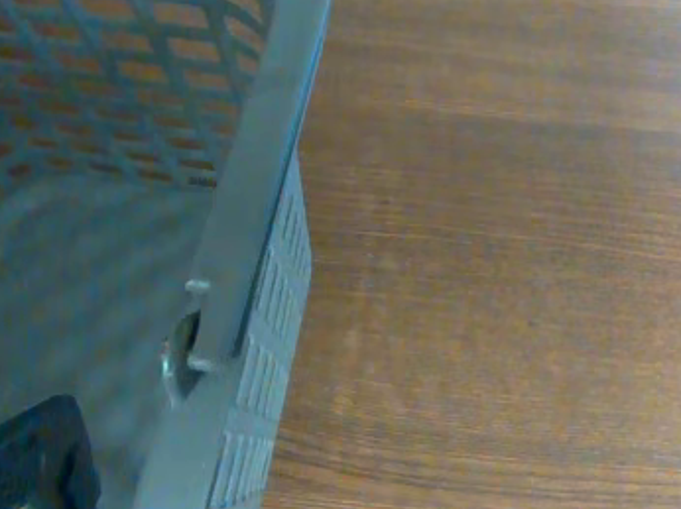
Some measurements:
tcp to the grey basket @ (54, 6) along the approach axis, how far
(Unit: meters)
Estimated 0.235 metres.
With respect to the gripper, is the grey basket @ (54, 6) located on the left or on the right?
Hmm, left.
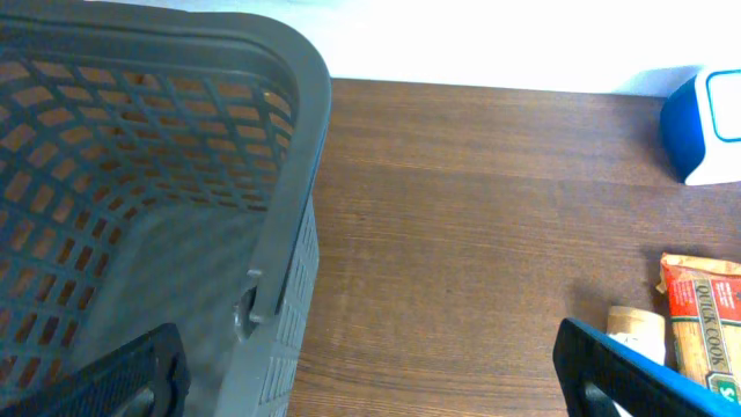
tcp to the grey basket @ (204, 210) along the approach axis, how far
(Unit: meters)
Estimated 0.353 metres.
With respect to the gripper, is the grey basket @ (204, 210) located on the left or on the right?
Hmm, left.
